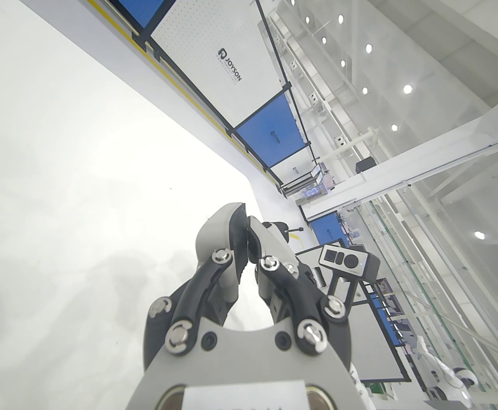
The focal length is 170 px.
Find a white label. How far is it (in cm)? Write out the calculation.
Position in the image: (279, 395)
Edges: (184, 395), (306, 395)
Apparent size = 306 - 184 = 122 px
Physical size ≈ 3.4 cm
Depth = focal length · physical size / apparent size = 170 · 3.4 / 122 = 4.7 cm
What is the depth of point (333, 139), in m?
3.848
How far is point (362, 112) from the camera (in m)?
3.794
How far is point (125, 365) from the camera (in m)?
0.179
